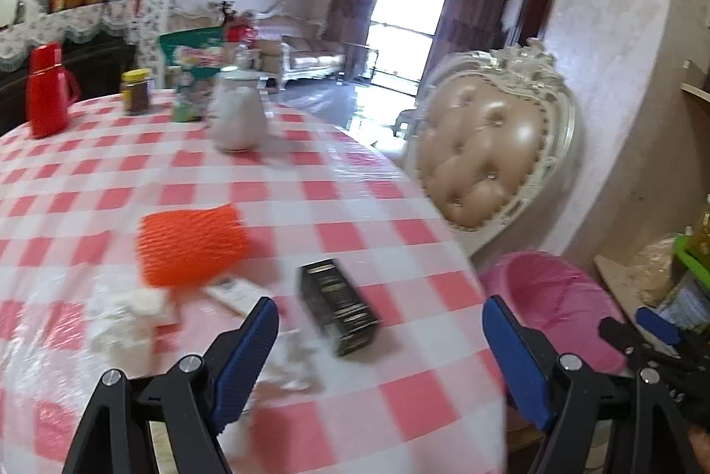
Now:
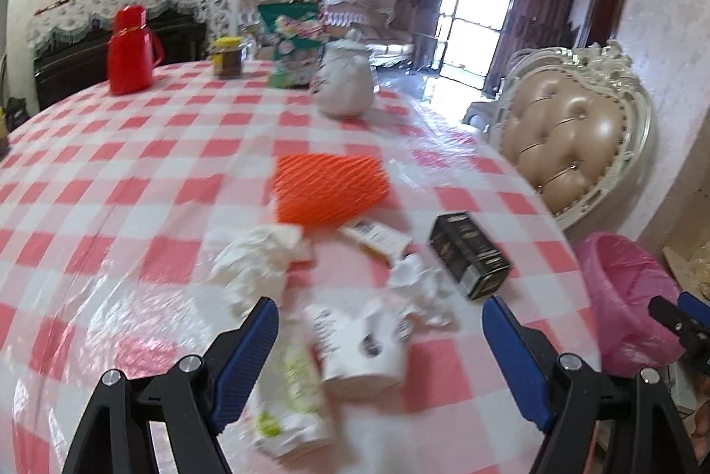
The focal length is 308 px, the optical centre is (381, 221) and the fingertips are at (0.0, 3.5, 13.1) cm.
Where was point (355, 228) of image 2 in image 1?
[218, 285]
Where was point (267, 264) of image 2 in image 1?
[129, 335]
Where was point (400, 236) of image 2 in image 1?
[262, 292]
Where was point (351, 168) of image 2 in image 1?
[208, 224]
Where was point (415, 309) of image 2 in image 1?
[266, 377]
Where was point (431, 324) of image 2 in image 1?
[287, 389]
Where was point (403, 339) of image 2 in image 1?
[248, 411]
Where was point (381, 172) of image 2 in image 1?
[242, 224]
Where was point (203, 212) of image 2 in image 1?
[91, 274]
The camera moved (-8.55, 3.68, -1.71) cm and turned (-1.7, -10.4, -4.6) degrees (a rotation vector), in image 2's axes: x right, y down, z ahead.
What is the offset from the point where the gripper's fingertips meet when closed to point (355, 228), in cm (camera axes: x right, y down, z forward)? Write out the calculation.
In image 1: (218, 285)
Lens distortion: too large to triangulate
Depth by eye ~ 30.6 cm
Right of the camera = (x - centre x) * depth / focal length = (355 - 381) * 30.6 / 308 = -2.6 cm
Down from the camera = (y - centre y) * depth / focal length = (228 - 221) * 30.6 / 308 = 0.7 cm
From the fingertips = (right, down, depth) - fingertips = (-2.6, 0.7, 30.6) - (0.0, 3.5, 13.1) = (-2.6, -2.8, 17.5) cm
Between the fingers? no
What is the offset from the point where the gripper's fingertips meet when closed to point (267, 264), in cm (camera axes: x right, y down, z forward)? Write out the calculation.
In image 1: (129, 335)
Lens distortion: too large to triangulate
Depth by eye ~ 22.3 cm
Right of the camera ~ -8.7 cm
Down from the camera ~ 3.3 cm
From the fingertips = (right, down, depth) - fingertips = (-8.7, 3.3, 22.3) - (0.0, 3.5, 13.1) = (-8.7, -0.2, 9.2) cm
Between the fingers? no
